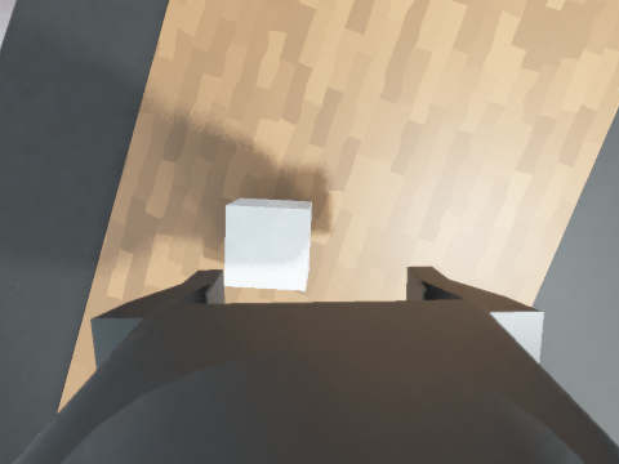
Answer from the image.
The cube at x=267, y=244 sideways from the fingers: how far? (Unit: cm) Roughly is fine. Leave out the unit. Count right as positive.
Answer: -2
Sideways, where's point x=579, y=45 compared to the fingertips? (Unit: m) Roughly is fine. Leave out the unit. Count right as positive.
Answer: 0.13
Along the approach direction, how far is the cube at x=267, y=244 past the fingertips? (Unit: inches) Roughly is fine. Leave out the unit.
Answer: 2
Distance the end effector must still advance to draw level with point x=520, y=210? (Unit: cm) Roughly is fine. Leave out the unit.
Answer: 9
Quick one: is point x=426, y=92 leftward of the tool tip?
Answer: No
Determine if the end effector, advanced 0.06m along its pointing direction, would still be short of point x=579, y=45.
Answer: Yes
